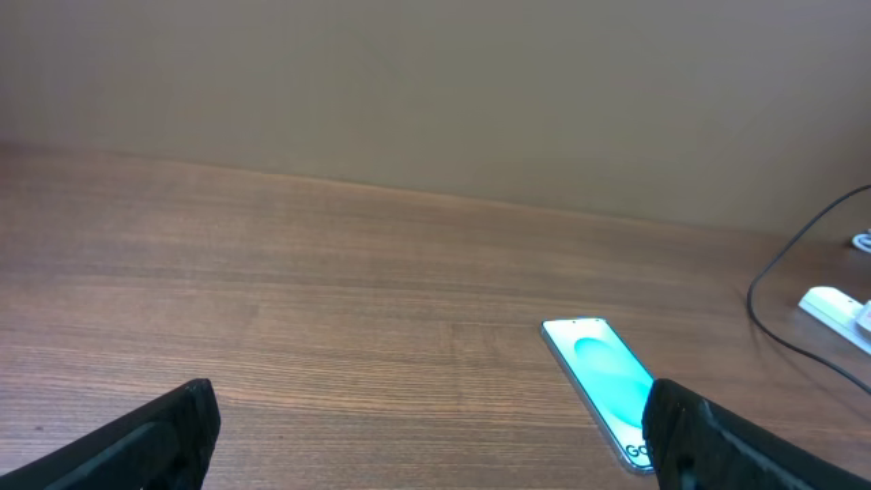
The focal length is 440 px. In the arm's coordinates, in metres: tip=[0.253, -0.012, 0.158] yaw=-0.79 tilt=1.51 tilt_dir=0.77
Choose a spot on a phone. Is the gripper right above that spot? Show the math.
Phone: at (613, 380)
Spot straight below the gripper: below the image
Error right in the image ≈ 0.172 m
Error up in the image ≈ 0.185 m
Image right, in the arm's axes = (cos(yaw), sin(yaw)) = (cos(-0.79), sin(-0.79)) = (0.704, -0.710)
Image up, in the arm's axes = (-sin(yaw), cos(yaw)) = (0.710, 0.704)
Move = error right × image right + error up × image up = 0.172 × (0.704, -0.710) + 0.185 × (0.710, 0.704) = (0.252, 0.008) m
New position = tip + move = (0.253, -0.012) + (0.252, 0.008) = (0.505, -0.004) m
Length of the move = √(0.252² + 0.008²) = 0.252 m
Lined up (within 0.02 m)? 0.252 ≥ 0.02, so no
